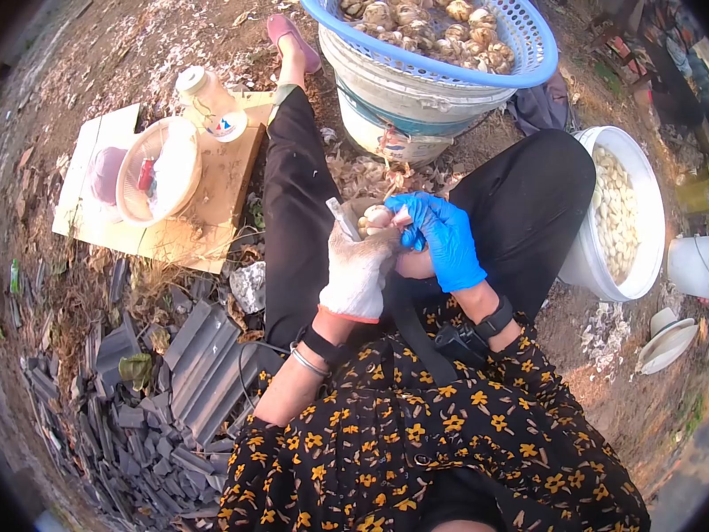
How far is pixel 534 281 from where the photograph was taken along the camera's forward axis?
0.982ft

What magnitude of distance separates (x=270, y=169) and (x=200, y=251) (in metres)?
0.28

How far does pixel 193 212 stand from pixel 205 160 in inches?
5.76

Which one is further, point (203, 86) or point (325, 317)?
point (203, 86)

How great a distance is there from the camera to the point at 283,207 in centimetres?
44.3

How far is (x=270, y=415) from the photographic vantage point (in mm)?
294

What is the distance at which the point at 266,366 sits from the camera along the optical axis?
0.39 m

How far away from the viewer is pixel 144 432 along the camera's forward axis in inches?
18.89

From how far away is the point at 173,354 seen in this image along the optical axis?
547 mm

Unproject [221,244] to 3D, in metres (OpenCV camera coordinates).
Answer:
(-0.307, -0.049, 0.574)

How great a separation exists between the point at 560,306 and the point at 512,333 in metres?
0.59

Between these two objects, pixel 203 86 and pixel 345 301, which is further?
pixel 203 86

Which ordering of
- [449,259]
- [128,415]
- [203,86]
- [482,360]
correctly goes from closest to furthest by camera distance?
[449,259] → [482,360] → [203,86] → [128,415]

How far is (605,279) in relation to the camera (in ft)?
0.91

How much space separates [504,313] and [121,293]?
94.6 cm

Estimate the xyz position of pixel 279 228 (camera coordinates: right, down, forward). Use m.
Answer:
(-0.125, -0.064, 0.442)

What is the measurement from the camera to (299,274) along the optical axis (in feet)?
1.40

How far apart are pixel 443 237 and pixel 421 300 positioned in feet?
0.39

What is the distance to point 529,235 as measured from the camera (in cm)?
28.4

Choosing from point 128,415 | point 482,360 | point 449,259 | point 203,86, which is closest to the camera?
point 449,259

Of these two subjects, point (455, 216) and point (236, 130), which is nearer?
point (455, 216)

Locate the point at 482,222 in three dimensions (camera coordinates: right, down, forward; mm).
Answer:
(179, -62, 348)

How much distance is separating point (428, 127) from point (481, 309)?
0.29 metres
